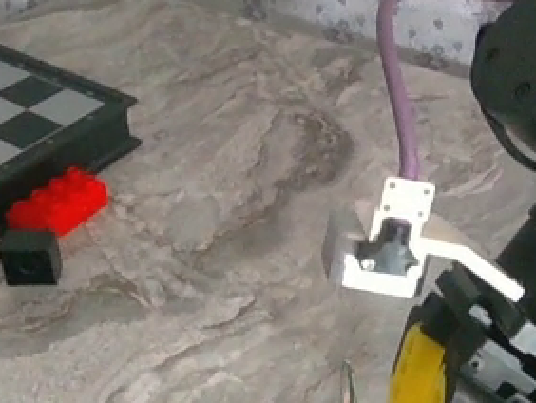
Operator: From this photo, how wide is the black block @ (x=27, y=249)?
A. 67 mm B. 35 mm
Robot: B
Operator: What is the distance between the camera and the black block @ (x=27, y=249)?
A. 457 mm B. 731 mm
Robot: A
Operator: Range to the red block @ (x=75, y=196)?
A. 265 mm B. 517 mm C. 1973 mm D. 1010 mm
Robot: B
